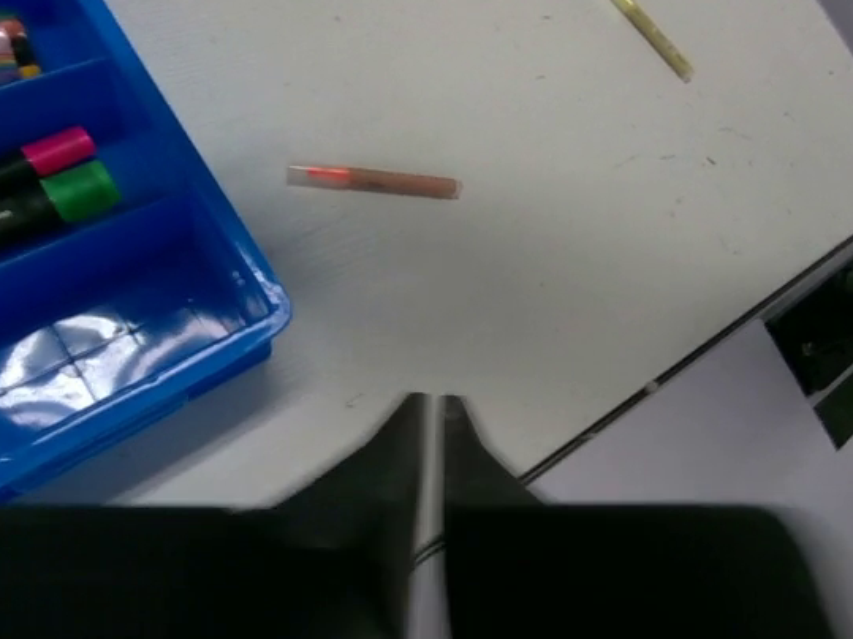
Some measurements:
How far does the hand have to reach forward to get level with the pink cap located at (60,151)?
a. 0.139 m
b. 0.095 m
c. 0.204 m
c

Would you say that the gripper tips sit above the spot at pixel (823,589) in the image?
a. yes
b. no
a

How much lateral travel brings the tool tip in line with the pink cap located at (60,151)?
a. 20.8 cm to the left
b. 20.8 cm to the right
a

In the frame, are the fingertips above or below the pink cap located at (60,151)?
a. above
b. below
b

